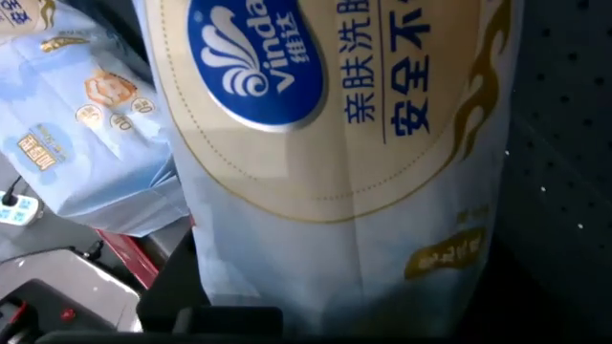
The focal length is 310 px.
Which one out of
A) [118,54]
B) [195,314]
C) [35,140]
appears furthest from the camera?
[118,54]

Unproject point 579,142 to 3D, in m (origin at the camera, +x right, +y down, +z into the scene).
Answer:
(0.227, -0.024, 0.261)

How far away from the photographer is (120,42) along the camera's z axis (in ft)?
0.613

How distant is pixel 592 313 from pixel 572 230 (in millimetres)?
81

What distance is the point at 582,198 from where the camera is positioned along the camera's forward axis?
283 millimetres

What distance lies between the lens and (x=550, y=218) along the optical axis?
310mm

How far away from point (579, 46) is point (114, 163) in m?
0.305

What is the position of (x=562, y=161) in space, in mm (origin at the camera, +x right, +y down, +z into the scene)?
(227, -8, 278)

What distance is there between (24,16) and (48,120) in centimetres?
6.7

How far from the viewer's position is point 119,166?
144mm

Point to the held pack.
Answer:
(354, 162)

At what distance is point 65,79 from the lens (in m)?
0.151

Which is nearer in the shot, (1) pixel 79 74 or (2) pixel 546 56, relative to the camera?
(1) pixel 79 74

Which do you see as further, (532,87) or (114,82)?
(532,87)

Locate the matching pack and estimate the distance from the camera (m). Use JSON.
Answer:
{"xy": [85, 115], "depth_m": 0.147}

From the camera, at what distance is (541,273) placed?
312mm

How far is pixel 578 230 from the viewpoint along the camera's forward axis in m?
0.299

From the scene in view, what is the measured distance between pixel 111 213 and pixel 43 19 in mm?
114

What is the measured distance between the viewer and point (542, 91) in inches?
10.17
